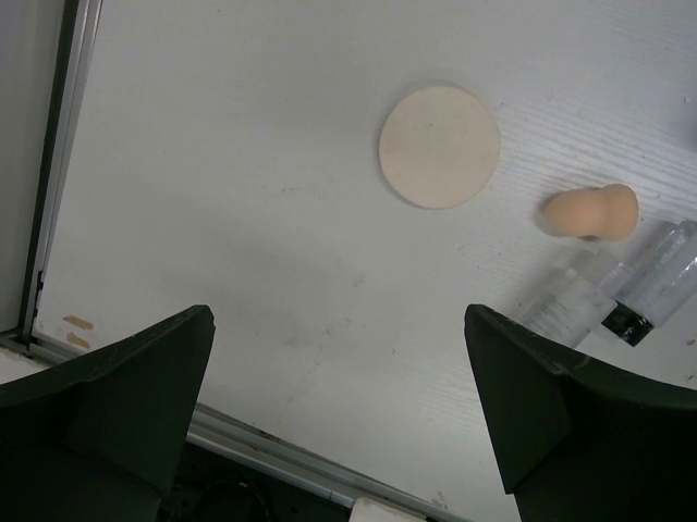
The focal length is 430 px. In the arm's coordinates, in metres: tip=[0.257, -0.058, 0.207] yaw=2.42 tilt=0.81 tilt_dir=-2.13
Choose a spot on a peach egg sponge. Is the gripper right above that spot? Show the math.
Peach egg sponge: at (590, 212)
Going straight down, the gripper lands at: (385, 264)
Gap right in the image ≈ 0.139 m
Gap up in the image ≈ 0.039 m
Image right, in the arm's axes = (cos(yaw), sin(yaw)) = (cos(2.42), sin(2.42)) = (-0.751, 0.661)
Image up, in the arm's axes = (-sin(yaw), cos(yaw)) = (-0.661, -0.751)
Move = gap right × image right + gap up × image up = 0.139 × (-0.751, 0.661) + 0.039 × (-0.661, -0.751) = (-0.130, 0.063) m
New position = tip + move = (0.257, -0.058) + (-0.130, 0.063) = (0.127, 0.005) m
Length of the move = √((-0.130)² + 0.063²) = 0.144 m
Lined up (within 0.02 m)? 0.144 ≥ 0.02, so no
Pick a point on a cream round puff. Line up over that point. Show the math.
Cream round puff: at (438, 147)
Going straight down, the gripper lands at: (385, 264)
Gap right in the image ≈ 0.040 m
Gap up in the image ≈ 0.088 m
Image right, in the arm's axes = (cos(yaw), sin(yaw)) = (cos(2.42), sin(2.42)) = (-0.751, 0.661)
Image up, in the arm's axes = (-sin(yaw), cos(yaw)) = (-0.661, -0.751)
Move = gap right × image right + gap up × image up = 0.040 × (-0.751, 0.661) + 0.088 × (-0.661, -0.751) = (-0.088, -0.040) m
New position = tip + move = (0.257, -0.058) + (-0.088, -0.040) = (0.169, -0.098) m
Length of the move = √((-0.088)² + (-0.040)²) = 0.097 m
Lined up before moving (within 0.02 m)? 0.097 ≥ 0.02, so no
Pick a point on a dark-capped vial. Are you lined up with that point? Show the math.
Dark-capped vial: at (653, 277)
Going straight down, the gripper lands at: (385, 264)
Gap right in the image ≈ 0.183 m
Gap up in the image ≈ -0.005 m
Image right, in the arm's axes = (cos(yaw), sin(yaw)) = (cos(2.42), sin(2.42)) = (-0.751, 0.661)
Image up, in the arm's axes = (-sin(yaw), cos(yaw)) = (-0.661, -0.751)
Move = gap right × image right + gap up × image up = 0.183 × (-0.751, 0.661) + (-0.005) × (-0.661, -0.751) = (-0.134, 0.125) m
New position = tip + move = (0.257, -0.058) + (-0.134, 0.125) = (0.123, 0.067) m
Length of the move = √((-0.134)² + 0.125²) = 0.183 m
Lined up (within 0.02 m)? 0.183 ≥ 0.02, so no
